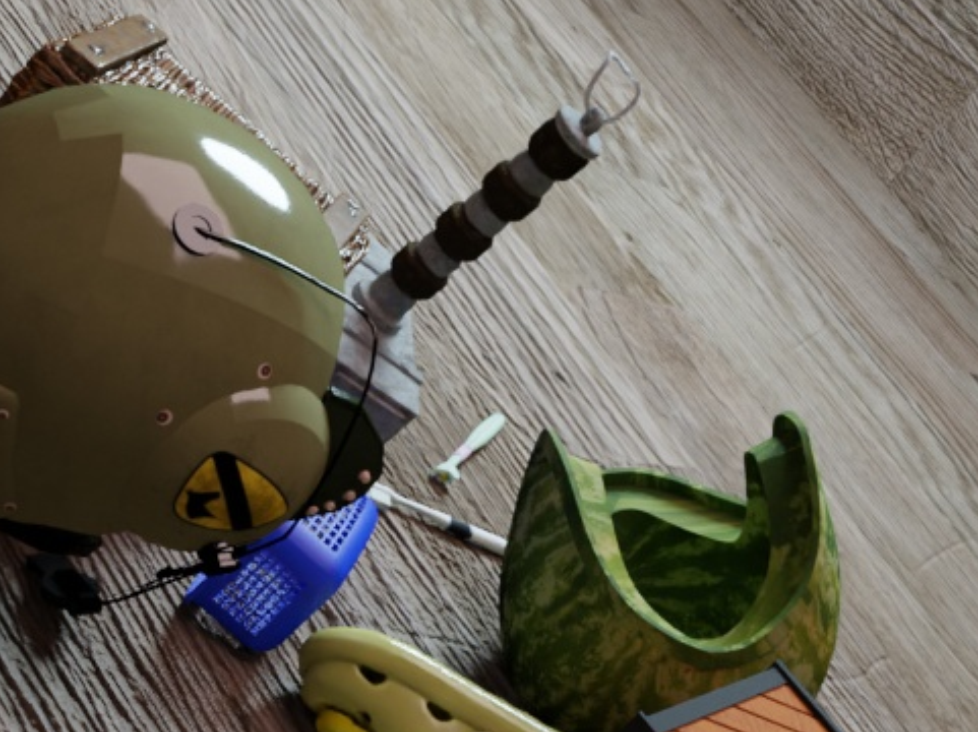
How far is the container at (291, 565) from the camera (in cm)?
107.9
